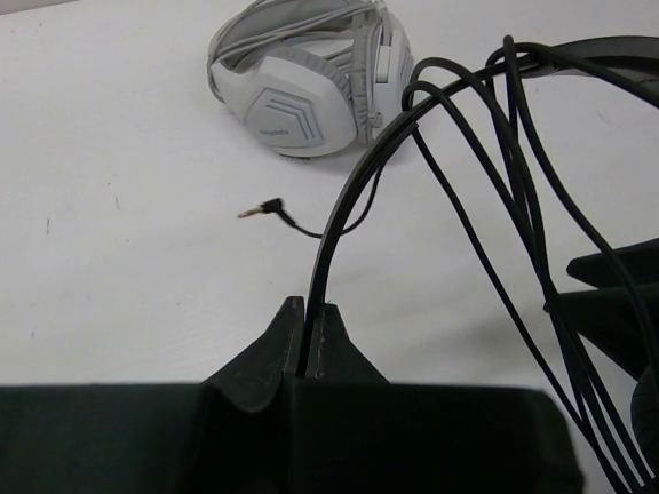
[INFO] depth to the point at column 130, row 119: 0.466 m
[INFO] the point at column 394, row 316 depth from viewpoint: 0.368 m
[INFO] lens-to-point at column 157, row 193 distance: 0.424 m
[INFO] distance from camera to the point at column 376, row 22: 0.403 m
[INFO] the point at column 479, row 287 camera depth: 0.380 m
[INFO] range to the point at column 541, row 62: 0.115 m
